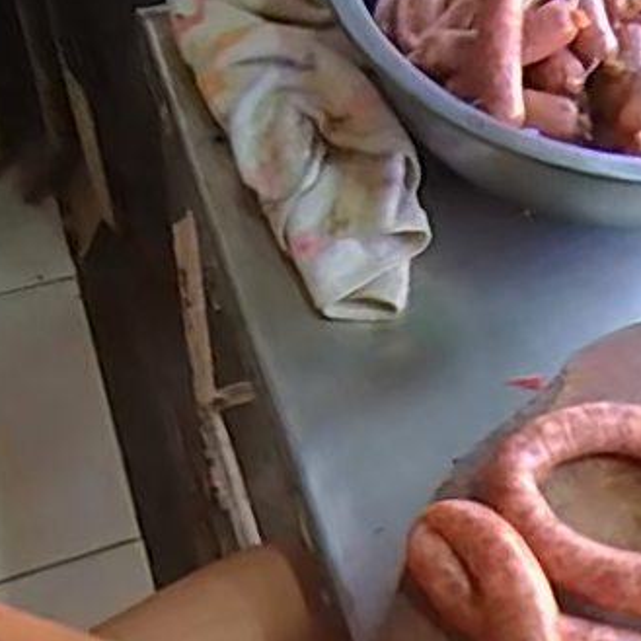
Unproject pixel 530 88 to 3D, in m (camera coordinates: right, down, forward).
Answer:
(0.124, -0.136, 0.631)

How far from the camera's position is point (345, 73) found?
693 mm

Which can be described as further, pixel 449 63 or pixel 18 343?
pixel 18 343

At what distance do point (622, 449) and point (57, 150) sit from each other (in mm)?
1051

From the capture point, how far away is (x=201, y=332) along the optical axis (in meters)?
1.073

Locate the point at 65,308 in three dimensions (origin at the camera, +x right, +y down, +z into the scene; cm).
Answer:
(-32.4, -1.7, 143.1)

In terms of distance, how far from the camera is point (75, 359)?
1.449 metres

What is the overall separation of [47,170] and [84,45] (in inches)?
11.60

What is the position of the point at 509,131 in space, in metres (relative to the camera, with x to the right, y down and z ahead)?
(0.103, -0.104, 0.590)

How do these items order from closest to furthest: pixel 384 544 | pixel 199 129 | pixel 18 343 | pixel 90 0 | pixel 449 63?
pixel 384 544
pixel 449 63
pixel 199 129
pixel 90 0
pixel 18 343

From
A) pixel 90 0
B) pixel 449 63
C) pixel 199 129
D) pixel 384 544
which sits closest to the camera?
pixel 384 544

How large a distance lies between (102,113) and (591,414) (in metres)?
0.911

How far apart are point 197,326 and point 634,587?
2.239 feet

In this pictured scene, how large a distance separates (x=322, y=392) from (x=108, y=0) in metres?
0.634

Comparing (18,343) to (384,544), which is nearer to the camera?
(384,544)

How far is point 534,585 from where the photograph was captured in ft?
1.397

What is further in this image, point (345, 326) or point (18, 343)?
point (18, 343)

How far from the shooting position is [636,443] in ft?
1.597

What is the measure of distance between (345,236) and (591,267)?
6.15 inches

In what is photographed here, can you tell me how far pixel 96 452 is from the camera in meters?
1.489

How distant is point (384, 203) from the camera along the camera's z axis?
2.169ft

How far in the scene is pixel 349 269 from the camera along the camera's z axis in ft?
2.157

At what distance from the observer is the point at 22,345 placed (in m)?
1.442
